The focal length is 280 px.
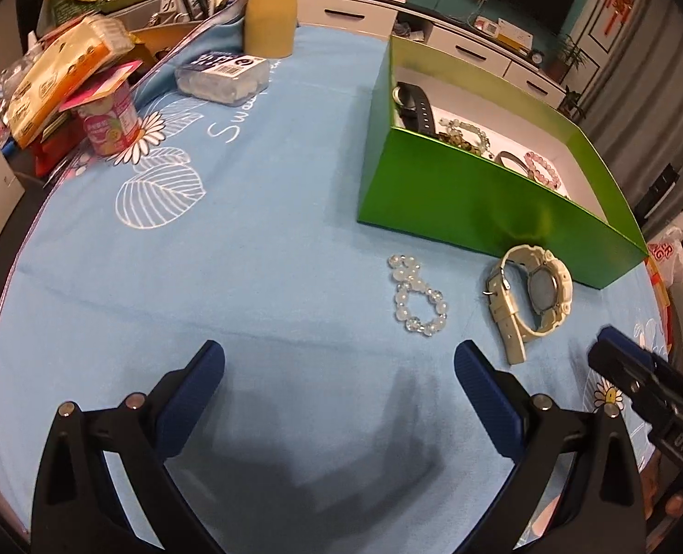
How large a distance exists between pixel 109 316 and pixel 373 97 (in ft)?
0.97

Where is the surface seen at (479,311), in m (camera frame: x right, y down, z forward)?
(0.090, 0.023, 0.168)

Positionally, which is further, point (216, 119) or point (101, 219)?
point (216, 119)

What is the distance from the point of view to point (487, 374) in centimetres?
8.6

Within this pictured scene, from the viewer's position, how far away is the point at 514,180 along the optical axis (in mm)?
124

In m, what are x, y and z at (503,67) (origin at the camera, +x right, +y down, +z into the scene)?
(1.117, -1.404, 1.287)

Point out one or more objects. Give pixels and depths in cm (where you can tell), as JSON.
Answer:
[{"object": "blue tablecloth", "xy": [245, 255], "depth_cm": 15.4}, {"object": "clear bead bracelet", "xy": [416, 294]}, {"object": "yellow jar", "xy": [270, 15]}, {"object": "pink cup", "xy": [107, 121]}, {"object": "green box", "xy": [476, 199], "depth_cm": 14.3}, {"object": "plastic case", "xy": [223, 77], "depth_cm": 19.1}]

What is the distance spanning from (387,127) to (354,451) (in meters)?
0.16

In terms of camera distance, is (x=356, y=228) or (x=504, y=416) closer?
(x=504, y=416)

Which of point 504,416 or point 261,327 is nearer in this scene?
point 504,416

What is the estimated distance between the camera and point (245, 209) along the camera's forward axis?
16.8cm

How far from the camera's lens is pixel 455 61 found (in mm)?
218

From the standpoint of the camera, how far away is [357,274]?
16.3 centimetres

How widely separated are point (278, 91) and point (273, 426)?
287mm

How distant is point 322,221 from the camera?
0.17 m

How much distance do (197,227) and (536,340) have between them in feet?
0.80

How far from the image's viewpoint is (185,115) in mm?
199

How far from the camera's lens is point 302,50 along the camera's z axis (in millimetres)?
303
